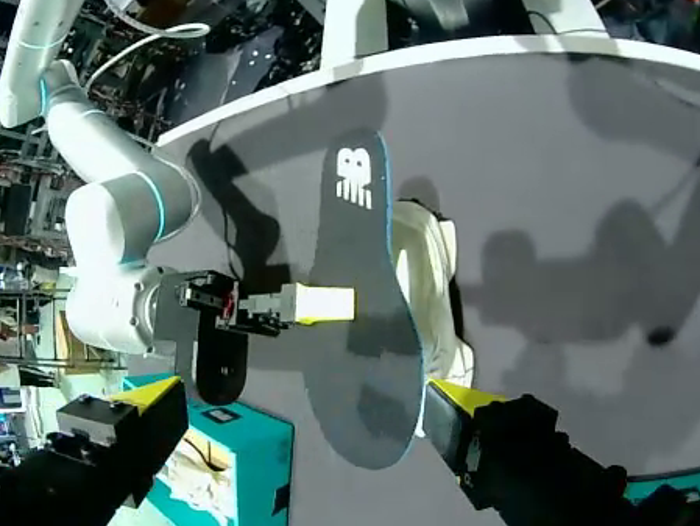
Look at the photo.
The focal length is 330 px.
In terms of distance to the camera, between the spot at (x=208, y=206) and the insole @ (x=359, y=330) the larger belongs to the spot at (x=208, y=206).
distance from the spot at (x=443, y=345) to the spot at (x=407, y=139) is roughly 303mm
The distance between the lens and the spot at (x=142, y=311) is 270mm.
